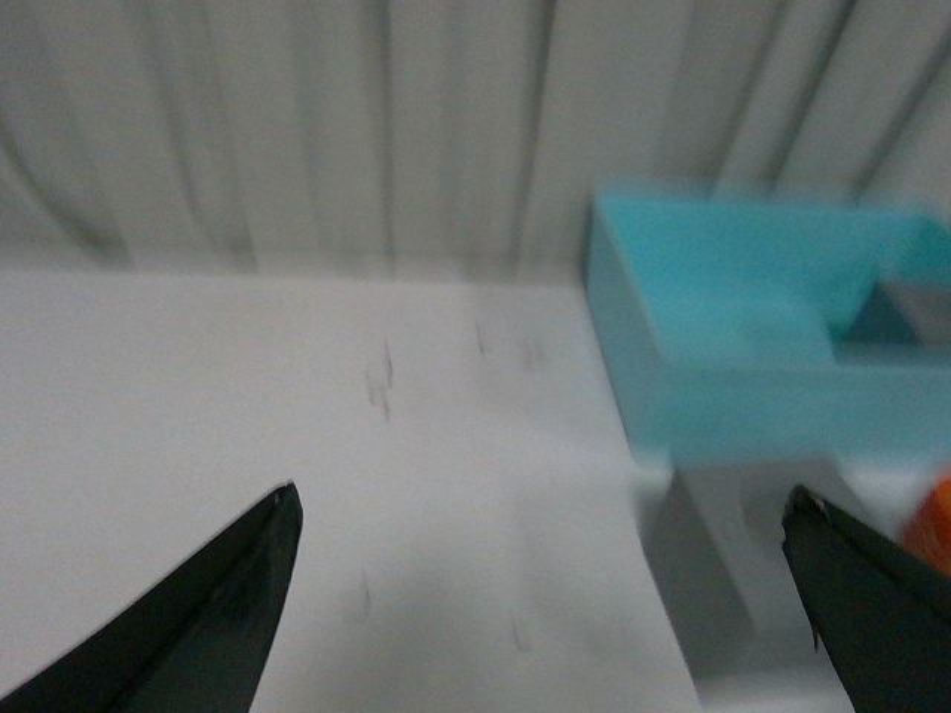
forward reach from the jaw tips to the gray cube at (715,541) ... 4.8 in
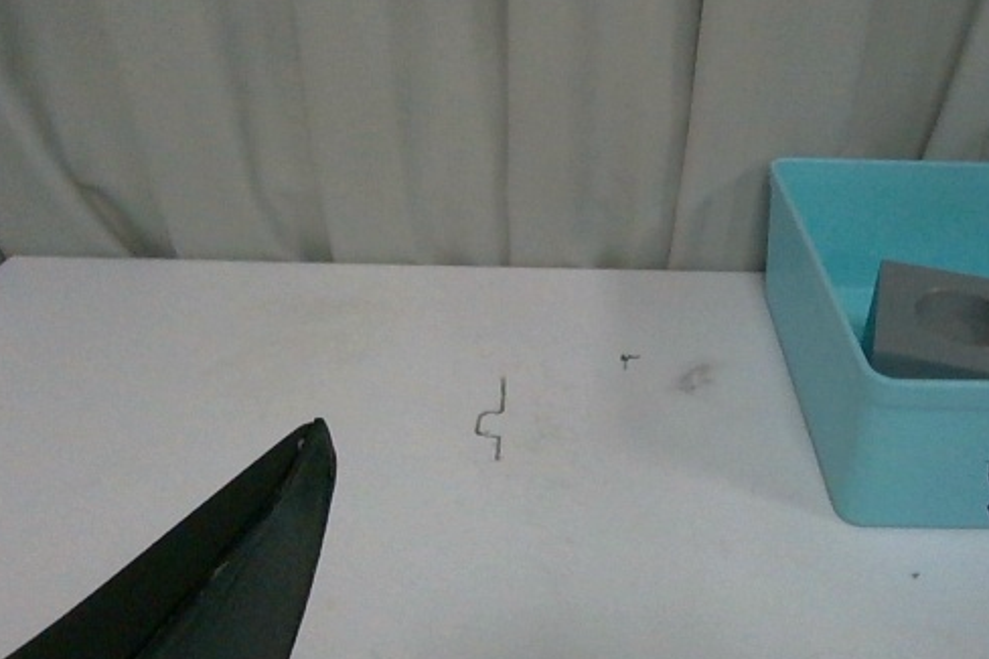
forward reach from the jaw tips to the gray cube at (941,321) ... 11.1 in
